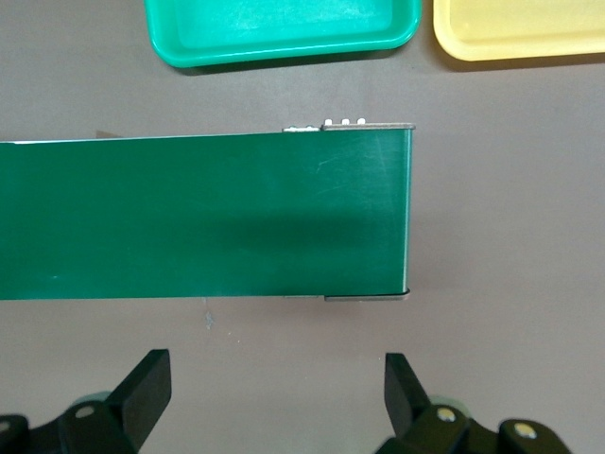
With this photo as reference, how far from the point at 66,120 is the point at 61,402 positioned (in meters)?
0.35

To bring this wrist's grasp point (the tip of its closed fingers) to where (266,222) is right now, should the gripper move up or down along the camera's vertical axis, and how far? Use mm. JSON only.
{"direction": "up", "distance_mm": 65}

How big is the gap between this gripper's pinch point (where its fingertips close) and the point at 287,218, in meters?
0.18

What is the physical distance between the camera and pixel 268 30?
1.172ft

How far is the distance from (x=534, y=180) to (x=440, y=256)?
0.412ft

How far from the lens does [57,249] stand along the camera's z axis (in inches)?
13.31

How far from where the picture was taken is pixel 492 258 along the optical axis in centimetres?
40.2

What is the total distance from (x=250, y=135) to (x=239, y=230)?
84mm

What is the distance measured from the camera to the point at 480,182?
1.261ft

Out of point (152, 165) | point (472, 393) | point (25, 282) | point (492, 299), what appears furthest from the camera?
point (472, 393)

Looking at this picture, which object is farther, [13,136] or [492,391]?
[492,391]

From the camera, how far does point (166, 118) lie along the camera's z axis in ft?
1.25

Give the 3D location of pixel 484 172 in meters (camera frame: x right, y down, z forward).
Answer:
(0.188, -0.059, 0.382)

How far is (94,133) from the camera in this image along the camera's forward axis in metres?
0.39

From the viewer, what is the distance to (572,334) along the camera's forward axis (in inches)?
16.49

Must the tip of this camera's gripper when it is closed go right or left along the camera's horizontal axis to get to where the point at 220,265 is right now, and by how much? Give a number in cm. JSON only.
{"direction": "left", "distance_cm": 6.7}

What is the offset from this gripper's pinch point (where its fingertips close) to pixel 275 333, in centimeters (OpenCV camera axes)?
(-2.4, 6.3, 26.6)

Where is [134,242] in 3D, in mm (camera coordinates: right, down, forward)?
(-157, 13, 335)

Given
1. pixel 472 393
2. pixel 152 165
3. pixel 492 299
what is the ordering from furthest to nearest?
pixel 472 393, pixel 492 299, pixel 152 165

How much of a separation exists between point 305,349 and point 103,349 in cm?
24.6

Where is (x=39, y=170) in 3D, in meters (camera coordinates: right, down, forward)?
(-0.238, -0.052, 0.324)

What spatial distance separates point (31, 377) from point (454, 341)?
0.52 meters

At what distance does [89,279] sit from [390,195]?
29.0 cm

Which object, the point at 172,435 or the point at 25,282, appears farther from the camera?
the point at 172,435

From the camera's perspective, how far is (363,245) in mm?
332

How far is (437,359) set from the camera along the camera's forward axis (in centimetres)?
43.1

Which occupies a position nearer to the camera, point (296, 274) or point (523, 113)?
point (296, 274)
